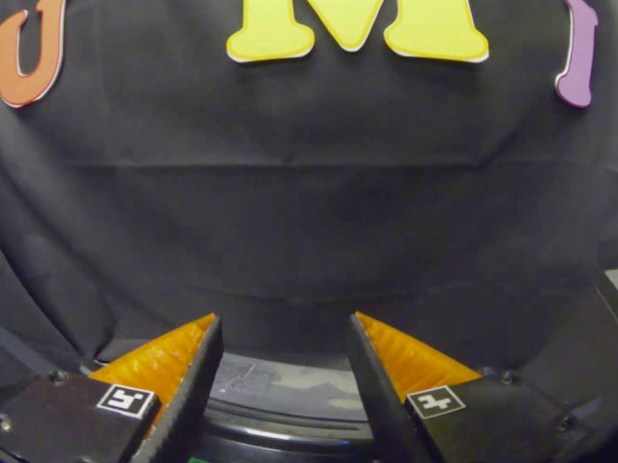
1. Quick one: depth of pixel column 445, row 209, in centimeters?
approximately 47.6 cm
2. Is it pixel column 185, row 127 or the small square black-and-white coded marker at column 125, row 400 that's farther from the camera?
pixel column 185, row 127
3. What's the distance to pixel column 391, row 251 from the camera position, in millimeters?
approximately 540 mm
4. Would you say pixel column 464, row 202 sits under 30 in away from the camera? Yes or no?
yes
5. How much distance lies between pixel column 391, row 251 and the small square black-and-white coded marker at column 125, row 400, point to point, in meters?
approximately 0.520 m
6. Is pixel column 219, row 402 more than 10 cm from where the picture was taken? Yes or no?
yes
